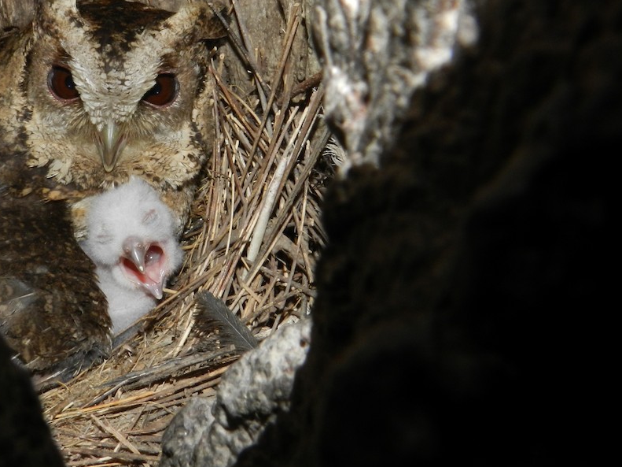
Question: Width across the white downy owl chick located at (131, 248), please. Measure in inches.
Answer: Around 1.5 in

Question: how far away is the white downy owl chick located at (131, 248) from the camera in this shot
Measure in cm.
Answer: Around 38.8 cm

